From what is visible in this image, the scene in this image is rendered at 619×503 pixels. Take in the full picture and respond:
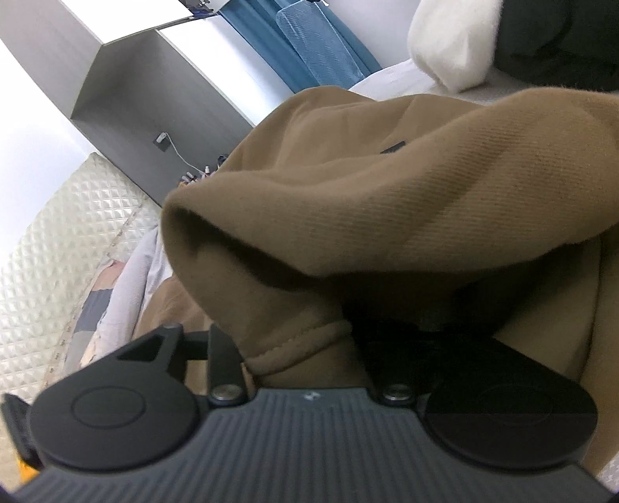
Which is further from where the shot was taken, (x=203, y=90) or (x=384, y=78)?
(x=203, y=90)

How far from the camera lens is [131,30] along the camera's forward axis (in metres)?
0.809

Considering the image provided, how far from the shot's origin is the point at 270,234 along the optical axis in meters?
0.067

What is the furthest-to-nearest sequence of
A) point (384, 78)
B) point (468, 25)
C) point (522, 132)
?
point (384, 78)
point (468, 25)
point (522, 132)

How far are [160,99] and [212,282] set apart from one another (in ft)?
5.211

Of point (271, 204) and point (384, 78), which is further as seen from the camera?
point (384, 78)

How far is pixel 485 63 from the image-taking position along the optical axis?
22.2cm

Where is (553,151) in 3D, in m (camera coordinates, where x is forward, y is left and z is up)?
(0.046, -0.055, 0.022)

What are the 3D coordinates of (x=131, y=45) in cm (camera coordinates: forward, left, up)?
(88.7, 81.7, 92.2)

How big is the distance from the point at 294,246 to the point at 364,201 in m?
0.018

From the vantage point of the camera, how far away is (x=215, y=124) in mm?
1334

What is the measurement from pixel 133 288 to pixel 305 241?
77.0 centimetres

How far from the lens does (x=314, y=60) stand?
116.8cm

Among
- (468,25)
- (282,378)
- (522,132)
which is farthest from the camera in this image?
(468,25)

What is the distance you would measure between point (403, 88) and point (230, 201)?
0.491m

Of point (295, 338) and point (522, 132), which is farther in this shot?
point (295, 338)

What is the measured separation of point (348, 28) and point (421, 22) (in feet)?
5.756

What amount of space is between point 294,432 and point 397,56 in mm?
2200

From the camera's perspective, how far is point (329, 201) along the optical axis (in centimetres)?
6.3

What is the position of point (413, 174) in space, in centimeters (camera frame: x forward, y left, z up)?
(5.8, -2.2, 1.6)

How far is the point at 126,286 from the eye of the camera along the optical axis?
26.28 inches

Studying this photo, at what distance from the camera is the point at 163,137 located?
53.31 inches

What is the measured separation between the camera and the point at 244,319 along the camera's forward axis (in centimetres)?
7.5
